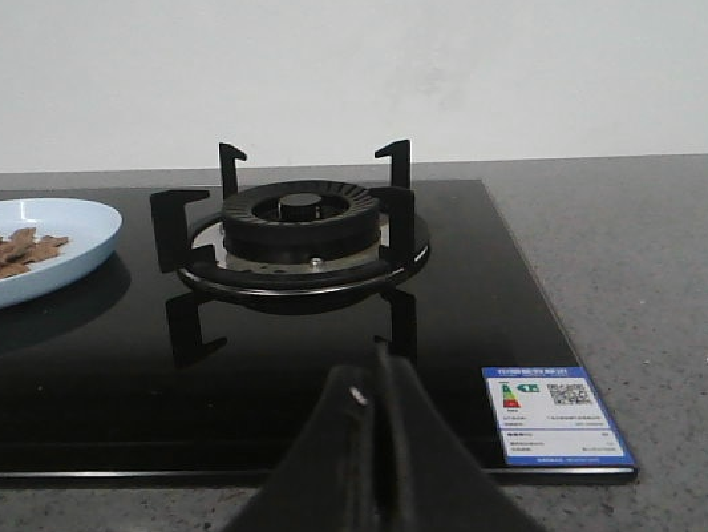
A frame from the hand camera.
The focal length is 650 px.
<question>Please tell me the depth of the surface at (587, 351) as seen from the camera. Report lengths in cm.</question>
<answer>33.0 cm</answer>
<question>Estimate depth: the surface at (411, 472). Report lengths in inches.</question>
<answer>3.1 in</answer>
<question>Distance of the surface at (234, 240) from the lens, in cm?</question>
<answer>42.6 cm</answer>
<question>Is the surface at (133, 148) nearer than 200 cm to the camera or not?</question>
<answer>yes</answer>
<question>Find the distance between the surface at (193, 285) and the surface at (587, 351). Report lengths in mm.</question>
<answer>230 mm</answer>
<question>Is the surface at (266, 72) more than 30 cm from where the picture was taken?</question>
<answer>yes</answer>
